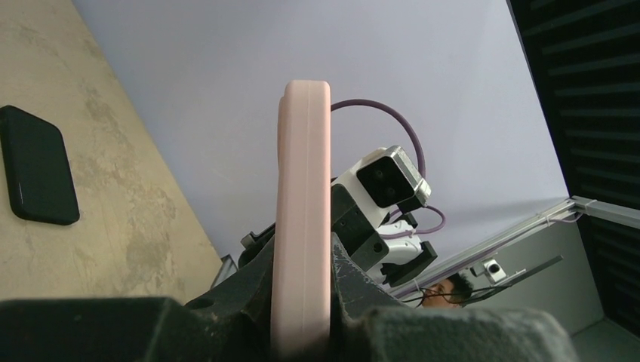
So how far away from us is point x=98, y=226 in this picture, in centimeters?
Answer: About 45.1 cm.
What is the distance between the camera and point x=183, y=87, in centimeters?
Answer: About 76.4 cm.
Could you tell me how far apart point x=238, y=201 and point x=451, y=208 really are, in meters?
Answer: About 0.563 m.
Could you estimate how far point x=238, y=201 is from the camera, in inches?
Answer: About 32.3 in.
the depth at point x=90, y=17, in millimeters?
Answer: About 727 mm.
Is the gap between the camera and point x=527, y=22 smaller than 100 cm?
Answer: No.
